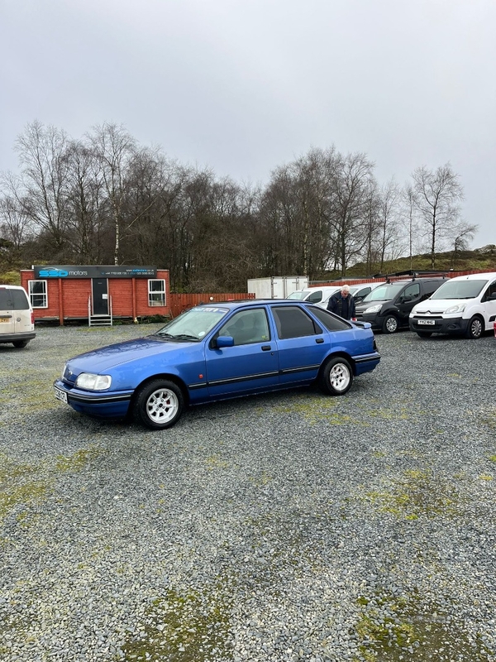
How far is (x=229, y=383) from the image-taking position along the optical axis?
5949 millimetres

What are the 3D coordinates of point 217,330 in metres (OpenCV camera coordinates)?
(-0.41, -0.01, 6.04)

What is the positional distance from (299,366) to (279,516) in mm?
3346

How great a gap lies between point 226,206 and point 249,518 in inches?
1599

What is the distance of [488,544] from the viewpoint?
2.99 m

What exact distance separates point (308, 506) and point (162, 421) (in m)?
2.51

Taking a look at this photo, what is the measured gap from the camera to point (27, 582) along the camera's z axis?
267cm

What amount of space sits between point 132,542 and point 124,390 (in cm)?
234

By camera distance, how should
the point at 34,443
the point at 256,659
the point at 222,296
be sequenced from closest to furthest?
the point at 256,659 → the point at 34,443 → the point at 222,296

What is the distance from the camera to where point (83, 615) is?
7.82 feet

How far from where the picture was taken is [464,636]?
221cm

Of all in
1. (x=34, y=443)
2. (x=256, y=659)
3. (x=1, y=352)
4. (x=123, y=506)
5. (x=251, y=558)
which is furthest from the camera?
(x=1, y=352)

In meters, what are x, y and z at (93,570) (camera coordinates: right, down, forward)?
(-0.97, 1.50, 2.78)

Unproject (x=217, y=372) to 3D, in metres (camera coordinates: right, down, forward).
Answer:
(-0.40, 0.55, 5.83)

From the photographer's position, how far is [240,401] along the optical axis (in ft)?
22.6

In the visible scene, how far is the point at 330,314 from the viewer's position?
7.35 m

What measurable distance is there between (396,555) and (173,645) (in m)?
1.52

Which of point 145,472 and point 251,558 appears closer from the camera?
point 251,558

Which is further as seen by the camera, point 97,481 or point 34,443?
point 34,443

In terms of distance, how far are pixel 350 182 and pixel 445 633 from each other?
43.7m

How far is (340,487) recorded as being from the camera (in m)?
3.88

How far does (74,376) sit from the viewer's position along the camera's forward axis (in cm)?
552
